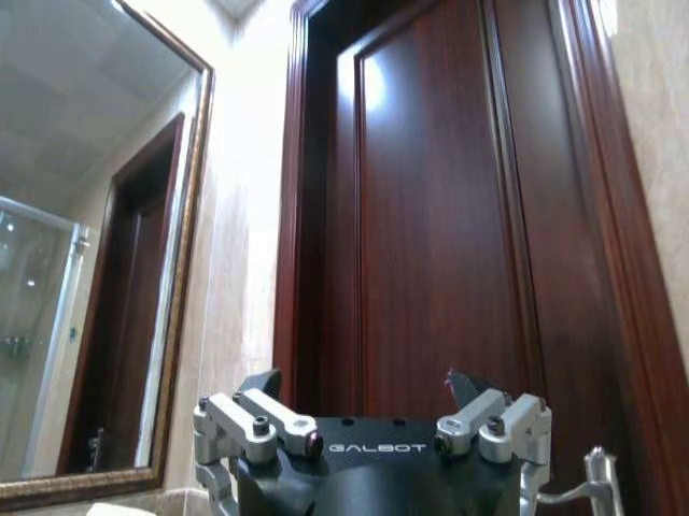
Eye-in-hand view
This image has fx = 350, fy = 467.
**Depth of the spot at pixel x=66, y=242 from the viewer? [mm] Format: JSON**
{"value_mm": 2344}

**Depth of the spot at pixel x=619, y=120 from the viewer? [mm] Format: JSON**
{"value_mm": 579}

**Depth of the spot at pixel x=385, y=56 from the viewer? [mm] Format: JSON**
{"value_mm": 1101}

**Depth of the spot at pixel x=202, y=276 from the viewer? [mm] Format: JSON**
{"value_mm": 1261}

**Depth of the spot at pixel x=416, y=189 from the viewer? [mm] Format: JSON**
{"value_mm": 929}

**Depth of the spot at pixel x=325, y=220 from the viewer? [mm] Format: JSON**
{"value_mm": 1101}

